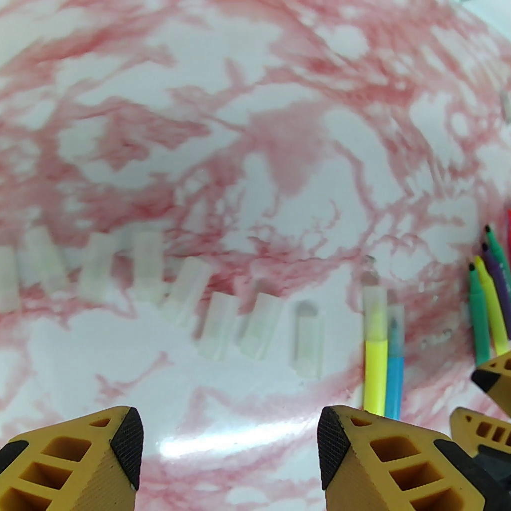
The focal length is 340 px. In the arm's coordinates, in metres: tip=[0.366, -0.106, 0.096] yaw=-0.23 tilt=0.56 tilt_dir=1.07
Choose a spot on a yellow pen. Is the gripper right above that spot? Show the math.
Yellow pen: pixel (496, 322)
Spot straight below the gripper: (182, 349)
Gap right in the picture ≈ 0.275 m
Gap up in the picture ≈ -0.003 m
Picture right, in the arm's axes = (cos(yaw), sin(yaw)) = (cos(-0.23), sin(-0.23)) = (0.974, -0.228)
Picture up, in the arm's axes = (-sin(yaw), cos(yaw)) = (0.228, 0.974)
Move = gap right × picture right + gap up × picture up = 0.275 × (0.974, -0.228) + (-0.003) × (0.228, 0.974) = (0.267, -0.066) m
Target = tip + move = (0.366, -0.106) + (0.267, -0.066) = (0.633, -0.172) m
Length of the move = √(0.267² + (-0.066)²) = 0.275 m
Lined up (within 0.02 m)? 0.275 ≥ 0.02, so no
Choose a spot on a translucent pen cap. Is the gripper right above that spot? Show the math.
Translucent pen cap: pixel (374, 295)
Spot straight below the gripper: (182, 349)
Gap right in the picture ≈ 0.121 m
Gap up in the picture ≈ 0.028 m
Picture right, in the arm's axes = (cos(yaw), sin(yaw)) = (cos(-0.23), sin(-0.23)) = (0.974, -0.228)
Picture up, in the arm's axes = (-sin(yaw), cos(yaw)) = (0.228, 0.974)
Move = gap right × picture right + gap up × picture up = 0.121 × (0.974, -0.228) + 0.028 × (0.228, 0.974) = (0.124, 0.000) m
Target = tip + move = (0.366, -0.106) + (0.124, 0.000) = (0.490, -0.106) m
Length of the move = √(0.124² + 0.000²) = 0.124 m
Lined up (within 0.02 m)? 0.124 ≥ 0.02, so no
